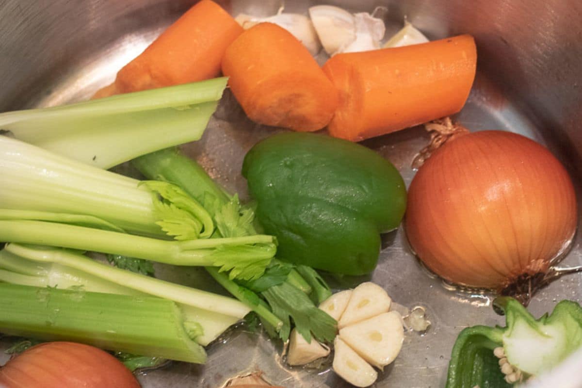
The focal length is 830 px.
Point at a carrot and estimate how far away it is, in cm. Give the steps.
Location: (399, 86)
Edge pixels: (329, 124), (475, 63)
Size in the image = sqrt((475 - 329)^2 + (124 - 63)^2) = 158 px
Physical size: about 8.0 cm
Depth = focal length * physical size / size in the image = 830 * 8.0 / 158 = 42.0 cm
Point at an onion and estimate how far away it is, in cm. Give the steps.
Location: (491, 210)
Edge pixels: (406, 221), (575, 198)
Size in the image = sqrt((575 - 406)^2 + (221 - 198)^2) = 171 px
Physical size: about 7.9 cm
Depth = focal length * physical size / size in the image = 830 * 7.9 / 171 = 38.3 cm
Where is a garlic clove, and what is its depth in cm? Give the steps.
Location: (289, 25)
Edge pixels: (238, 14), (318, 38)
Size in the image = sqrt((318 - 238)^2 + (38 - 14)^2) = 84 px
Physical size: about 4.6 cm
Depth = focal length * physical size / size in the image = 830 * 4.6 / 84 = 45.5 cm
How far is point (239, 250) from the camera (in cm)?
36.9
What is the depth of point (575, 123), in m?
0.429
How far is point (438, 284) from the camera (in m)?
0.410
